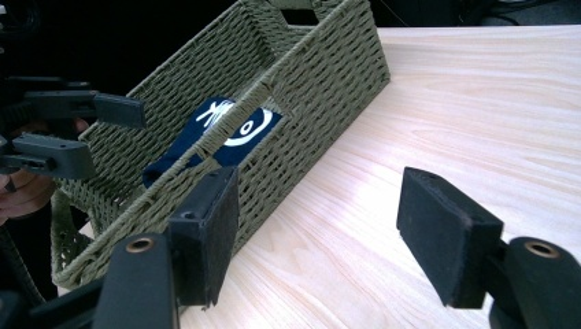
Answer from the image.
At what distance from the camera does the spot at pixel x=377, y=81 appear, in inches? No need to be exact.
14 inches

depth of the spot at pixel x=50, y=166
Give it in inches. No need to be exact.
7 inches

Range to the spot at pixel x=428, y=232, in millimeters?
83 millimeters

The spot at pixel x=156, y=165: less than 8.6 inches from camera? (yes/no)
no

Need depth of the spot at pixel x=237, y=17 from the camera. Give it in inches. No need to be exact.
19 inches

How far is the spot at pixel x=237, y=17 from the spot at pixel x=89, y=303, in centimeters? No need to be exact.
51 centimeters

